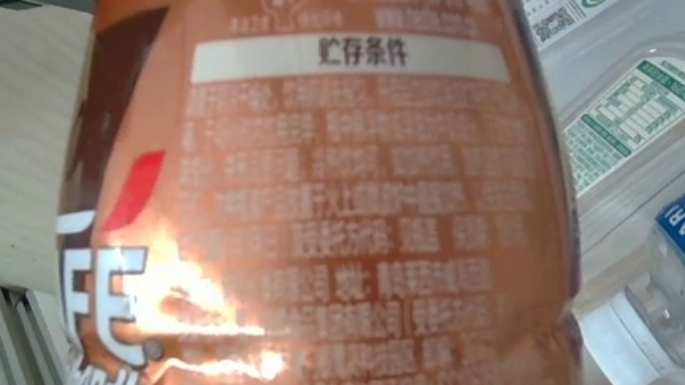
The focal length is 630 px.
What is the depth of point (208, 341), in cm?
4.9
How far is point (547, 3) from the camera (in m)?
0.278
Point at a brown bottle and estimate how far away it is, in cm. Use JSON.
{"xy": [317, 273], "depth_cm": 4.9}
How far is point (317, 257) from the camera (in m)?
0.049
